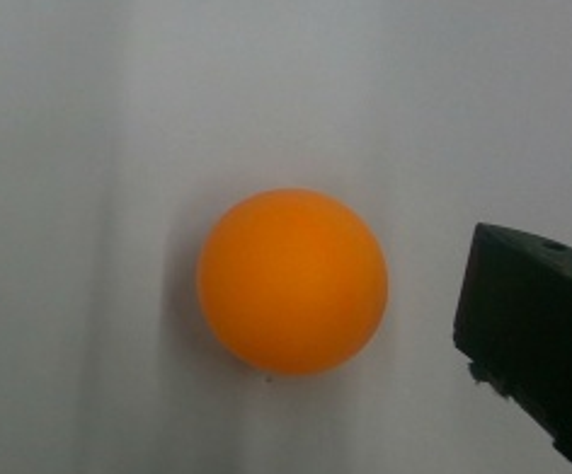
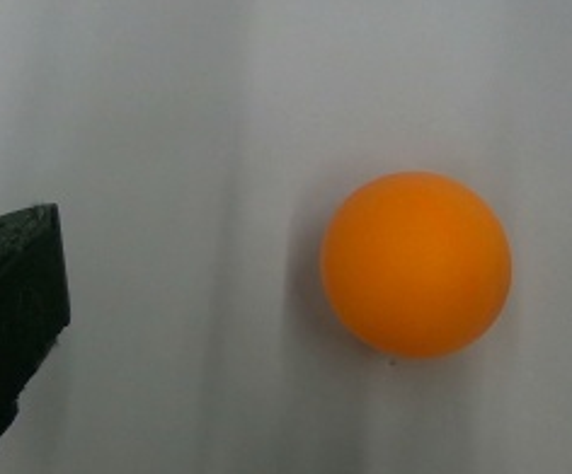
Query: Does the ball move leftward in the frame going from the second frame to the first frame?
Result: Yes
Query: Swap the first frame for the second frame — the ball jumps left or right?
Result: Right
